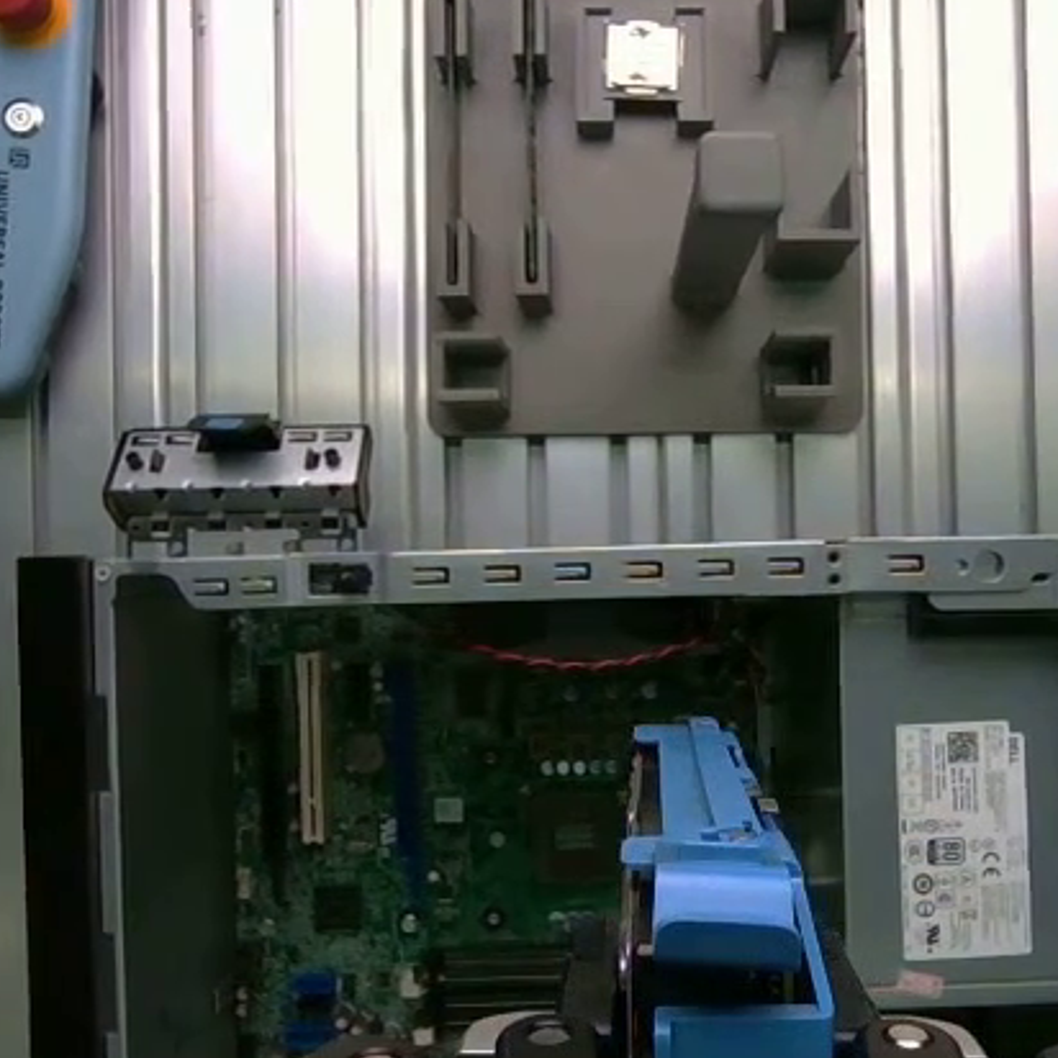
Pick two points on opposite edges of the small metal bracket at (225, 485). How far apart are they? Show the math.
Actual size ≈ 9.0 cm
Edge pixels: (104, 485), (365, 485)
Size in the image = 365 − 104 = 261 px
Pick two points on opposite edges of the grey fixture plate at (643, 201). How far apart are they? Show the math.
Actual size ≈ 20.1 cm
Edge pixels: (428, 200), (864, 194)
Size in the image = √((864 − 428)² + (200 − 194)²) = 436 px
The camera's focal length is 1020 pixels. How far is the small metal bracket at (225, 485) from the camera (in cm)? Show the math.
Distance = focal length × actual size / size in the image = 1020 × 9.0 / 261 = 35.2 cm
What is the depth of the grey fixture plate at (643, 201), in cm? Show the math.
Distance = focal length × actual size / size in the image = 1020 × 20.1 / 436 = 47.0 cm
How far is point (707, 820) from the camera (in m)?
0.157
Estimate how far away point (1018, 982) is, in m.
0.331
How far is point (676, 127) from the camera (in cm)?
47.7
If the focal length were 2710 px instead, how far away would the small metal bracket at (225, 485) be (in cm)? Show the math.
Distance = focal length × actual size / size in the image = 2710 × 9.0 / 261 = 93.4 cm
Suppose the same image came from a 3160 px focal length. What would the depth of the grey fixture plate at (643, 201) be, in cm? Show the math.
Distance = focal length × actual size / size in the image = 3160 × 20.1 / 436 = 145.7 cm
